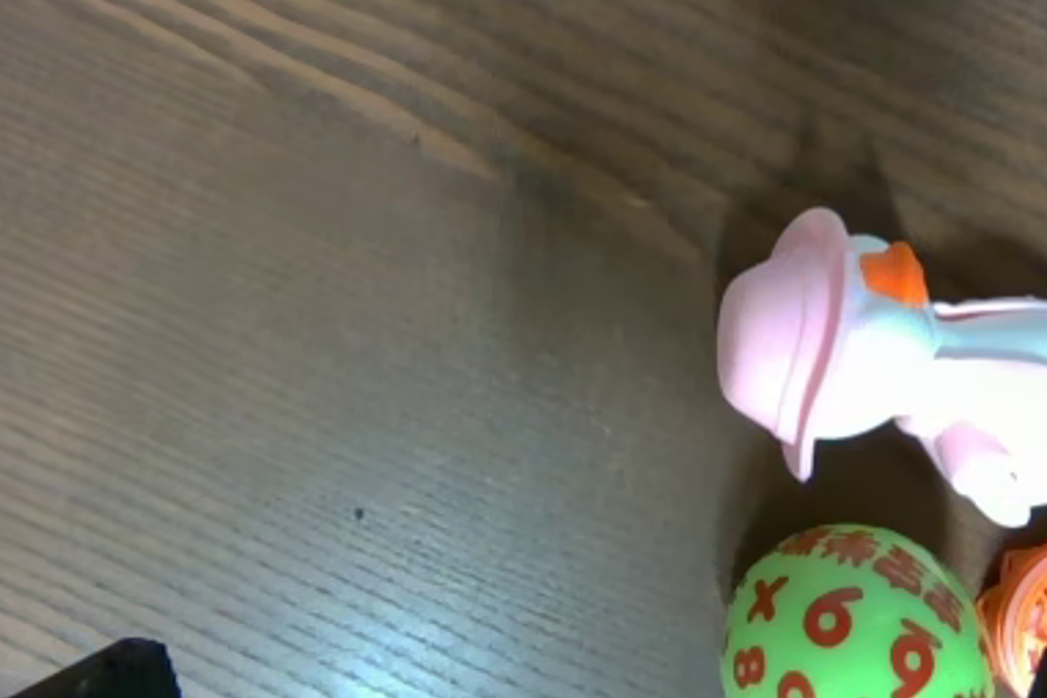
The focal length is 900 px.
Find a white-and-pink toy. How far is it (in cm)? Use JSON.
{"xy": [998, 377], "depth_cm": 21.6}
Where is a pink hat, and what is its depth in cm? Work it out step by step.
Location: (779, 342)
Endpoints: (758, 421), (808, 210)
Span in the image = √((808 − 758)² + (421 − 210)²) = 217 px
Real span ≈ 5.6 cm
Distance from the camera = focal length × real span / span in the image = 900 × 5.6 / 217 = 23.2 cm
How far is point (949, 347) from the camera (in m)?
0.22
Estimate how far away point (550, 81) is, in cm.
26.1
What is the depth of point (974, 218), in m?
0.26
